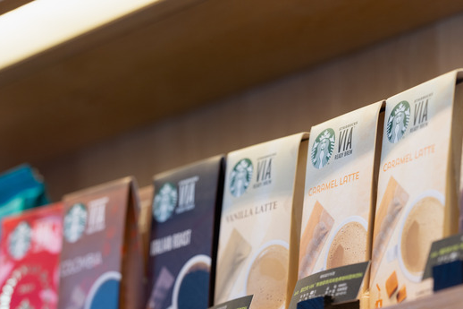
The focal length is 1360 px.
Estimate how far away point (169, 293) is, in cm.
136.7
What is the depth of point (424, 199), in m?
1.149
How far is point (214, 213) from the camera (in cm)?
135.2
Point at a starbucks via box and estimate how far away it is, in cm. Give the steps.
Position in the image: (416, 184)
Opposite edges: (391, 303), (438, 77)
Apparent span = sqrt((438 - 391)**2 + (303 - 77)**2) = 231 px
Physical span ~ 19.6 cm
Depth = focal length * physical span / apparent span = 1360 * 19.6 / 231 = 115.4 cm
